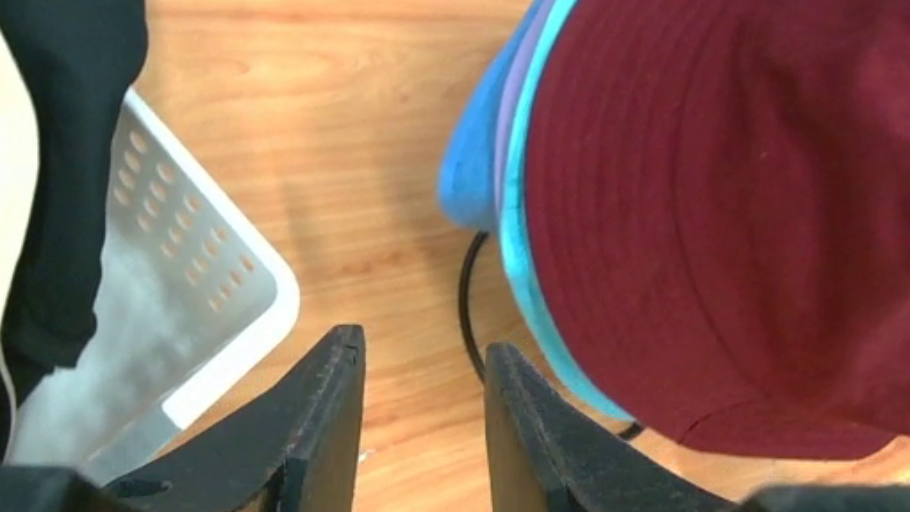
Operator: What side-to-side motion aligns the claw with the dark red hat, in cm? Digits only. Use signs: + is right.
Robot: 11.0
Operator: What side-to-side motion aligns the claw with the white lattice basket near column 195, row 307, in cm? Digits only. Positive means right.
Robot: -10.3
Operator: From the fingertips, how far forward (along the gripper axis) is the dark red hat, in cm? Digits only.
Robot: 7.2
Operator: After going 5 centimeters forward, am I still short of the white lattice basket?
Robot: Yes.
